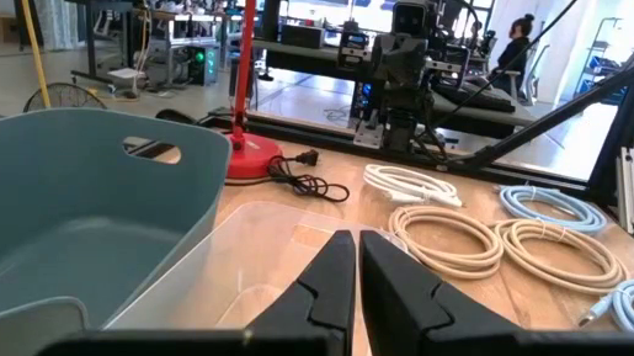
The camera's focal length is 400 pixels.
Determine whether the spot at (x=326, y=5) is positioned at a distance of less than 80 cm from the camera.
no

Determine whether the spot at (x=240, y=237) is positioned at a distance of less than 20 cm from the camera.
no

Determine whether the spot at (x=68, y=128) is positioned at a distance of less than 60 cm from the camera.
yes

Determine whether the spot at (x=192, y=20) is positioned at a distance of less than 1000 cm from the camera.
yes

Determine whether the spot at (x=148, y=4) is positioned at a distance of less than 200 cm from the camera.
no

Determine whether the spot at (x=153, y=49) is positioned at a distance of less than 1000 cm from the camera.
yes

